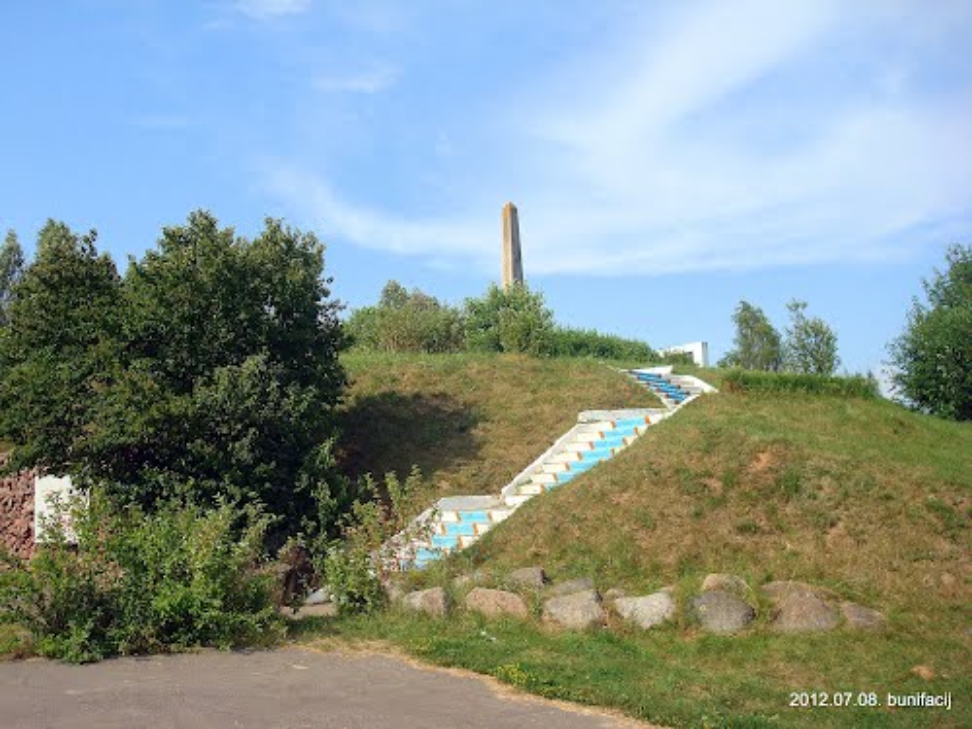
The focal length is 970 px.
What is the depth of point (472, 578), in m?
10.58
